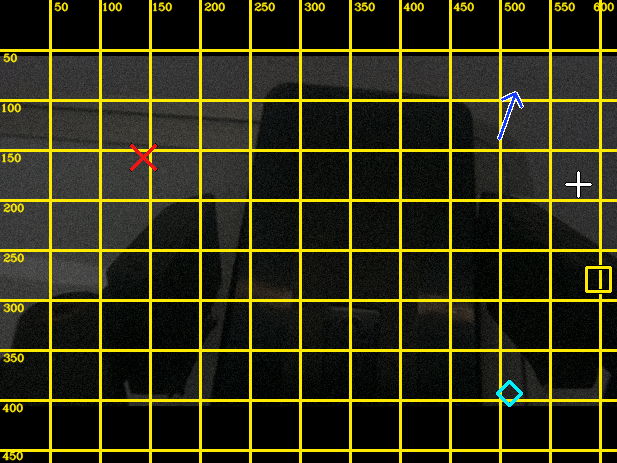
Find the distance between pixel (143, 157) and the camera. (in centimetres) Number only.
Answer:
12.9
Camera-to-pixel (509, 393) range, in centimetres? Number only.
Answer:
10.3
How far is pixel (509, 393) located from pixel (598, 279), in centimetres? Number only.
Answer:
5.1
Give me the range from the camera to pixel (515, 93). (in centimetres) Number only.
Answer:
14.9
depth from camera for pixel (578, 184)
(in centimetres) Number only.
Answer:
13.6
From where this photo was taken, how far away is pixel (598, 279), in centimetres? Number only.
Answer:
6.4
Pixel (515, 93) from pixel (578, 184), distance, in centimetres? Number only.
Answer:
3.9
